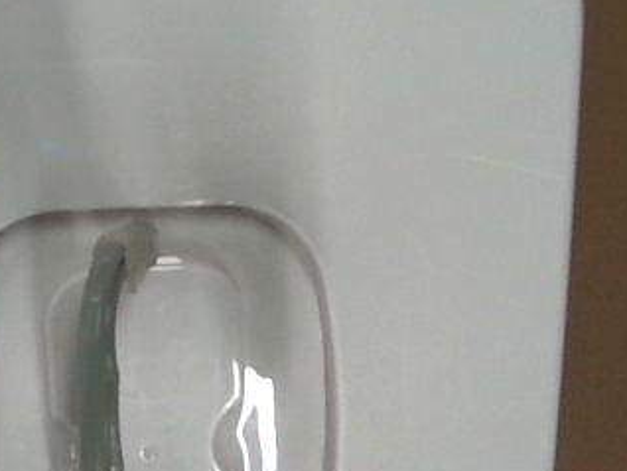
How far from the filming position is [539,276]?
0.729 ft

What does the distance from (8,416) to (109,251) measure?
0.051m

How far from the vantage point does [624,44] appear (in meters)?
0.381

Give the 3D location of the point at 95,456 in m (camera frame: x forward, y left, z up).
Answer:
(0.199, 0.058, -0.059)

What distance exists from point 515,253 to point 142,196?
0.343 ft

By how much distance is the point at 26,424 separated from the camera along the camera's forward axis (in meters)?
0.194

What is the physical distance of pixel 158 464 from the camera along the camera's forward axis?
8.07 inches

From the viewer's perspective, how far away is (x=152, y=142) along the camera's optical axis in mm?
187

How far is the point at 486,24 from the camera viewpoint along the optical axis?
0.661 feet

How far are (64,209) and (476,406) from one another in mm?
128

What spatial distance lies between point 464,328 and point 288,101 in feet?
0.268

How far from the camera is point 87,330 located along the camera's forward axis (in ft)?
0.636

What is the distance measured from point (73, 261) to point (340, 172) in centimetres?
7.2

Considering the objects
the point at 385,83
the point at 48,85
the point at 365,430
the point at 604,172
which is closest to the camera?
the point at 48,85

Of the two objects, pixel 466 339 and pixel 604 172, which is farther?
pixel 604 172

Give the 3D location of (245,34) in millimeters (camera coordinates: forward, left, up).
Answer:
(184, 17, 48)

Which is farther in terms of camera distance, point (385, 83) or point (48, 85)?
point (385, 83)

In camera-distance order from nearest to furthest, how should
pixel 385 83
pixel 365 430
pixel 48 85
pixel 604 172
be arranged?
1. pixel 48 85
2. pixel 385 83
3. pixel 365 430
4. pixel 604 172

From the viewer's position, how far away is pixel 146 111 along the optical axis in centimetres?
18.4

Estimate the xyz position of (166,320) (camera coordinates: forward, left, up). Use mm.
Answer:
(201, 39, -23)

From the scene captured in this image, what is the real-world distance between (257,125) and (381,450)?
10.0 cm

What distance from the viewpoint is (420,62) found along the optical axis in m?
0.199

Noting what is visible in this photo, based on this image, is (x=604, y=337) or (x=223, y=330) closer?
(x=223, y=330)
